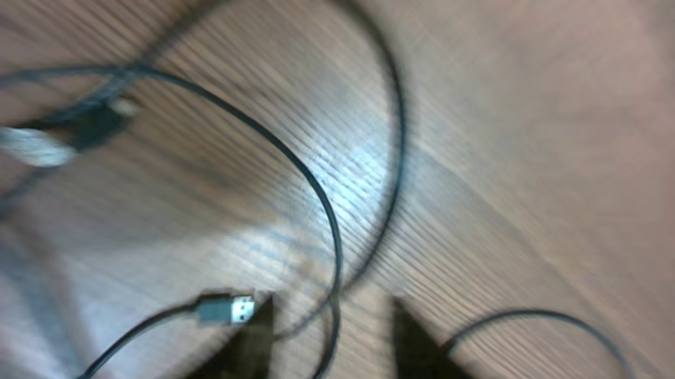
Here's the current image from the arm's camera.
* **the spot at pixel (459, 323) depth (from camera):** 231 mm.
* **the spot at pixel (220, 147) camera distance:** 164 mm.
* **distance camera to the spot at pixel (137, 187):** 158 mm.
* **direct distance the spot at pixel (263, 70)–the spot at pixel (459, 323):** 201 mm.
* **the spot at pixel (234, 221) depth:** 174 mm.
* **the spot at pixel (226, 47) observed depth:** 155 mm.
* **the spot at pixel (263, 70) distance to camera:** 161 mm.
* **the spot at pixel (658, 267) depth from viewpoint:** 275 mm.
